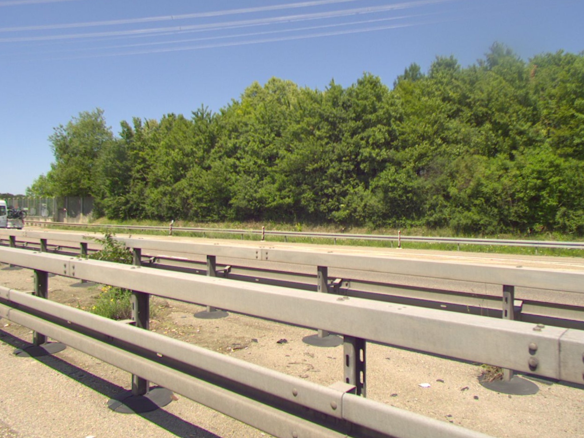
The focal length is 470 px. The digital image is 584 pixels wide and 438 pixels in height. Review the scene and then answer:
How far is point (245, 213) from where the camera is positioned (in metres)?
41.2

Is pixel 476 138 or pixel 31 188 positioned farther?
pixel 31 188

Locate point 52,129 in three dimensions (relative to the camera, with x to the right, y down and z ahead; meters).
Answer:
(-29.57, -10.71, 56.63)

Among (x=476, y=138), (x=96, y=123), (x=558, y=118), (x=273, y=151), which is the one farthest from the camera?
(x=96, y=123)

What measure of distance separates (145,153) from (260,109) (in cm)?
1357

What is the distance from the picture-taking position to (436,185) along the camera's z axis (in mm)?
31677

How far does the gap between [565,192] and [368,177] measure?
1306 cm

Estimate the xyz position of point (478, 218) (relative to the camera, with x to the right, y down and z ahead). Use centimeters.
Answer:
(1185, -8, 2987)

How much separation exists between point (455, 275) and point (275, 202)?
86.2 ft

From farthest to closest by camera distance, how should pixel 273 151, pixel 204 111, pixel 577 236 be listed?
1. pixel 204 111
2. pixel 273 151
3. pixel 577 236

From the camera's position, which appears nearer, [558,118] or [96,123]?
[558,118]

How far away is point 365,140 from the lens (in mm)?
35538

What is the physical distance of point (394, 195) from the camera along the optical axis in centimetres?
3313

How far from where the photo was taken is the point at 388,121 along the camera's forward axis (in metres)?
35.4

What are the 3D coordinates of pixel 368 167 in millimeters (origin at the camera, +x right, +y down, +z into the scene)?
(5737, -3745, 34957)

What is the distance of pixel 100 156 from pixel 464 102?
141ft

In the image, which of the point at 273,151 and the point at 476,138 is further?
the point at 273,151

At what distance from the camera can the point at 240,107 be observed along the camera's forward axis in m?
48.9

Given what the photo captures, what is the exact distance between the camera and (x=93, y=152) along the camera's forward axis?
57084 mm

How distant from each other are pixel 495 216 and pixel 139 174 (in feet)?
116

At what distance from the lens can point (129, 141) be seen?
165 ft

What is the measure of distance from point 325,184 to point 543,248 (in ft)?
51.2

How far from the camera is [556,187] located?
2813 cm
